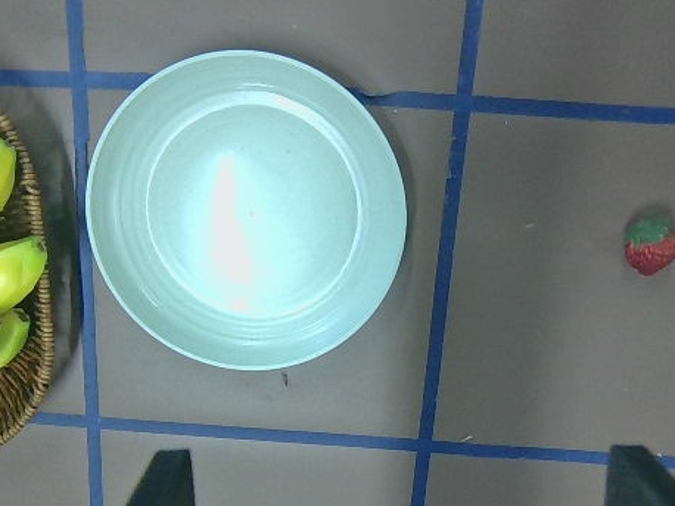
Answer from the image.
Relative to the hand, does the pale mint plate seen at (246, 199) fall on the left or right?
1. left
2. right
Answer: 1
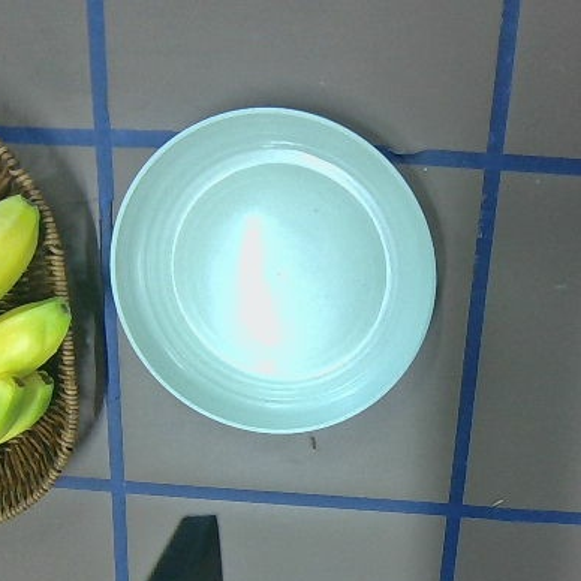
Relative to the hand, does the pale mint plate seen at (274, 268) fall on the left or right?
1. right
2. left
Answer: 2
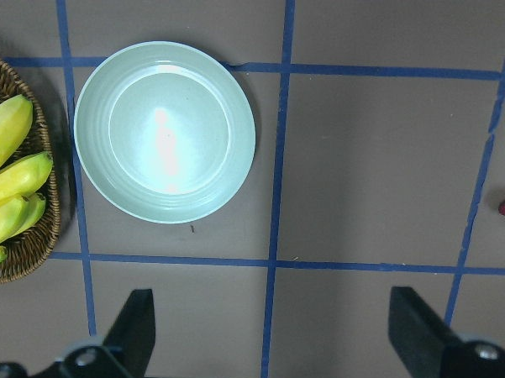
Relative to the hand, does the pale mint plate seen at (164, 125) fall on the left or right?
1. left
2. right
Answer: 1
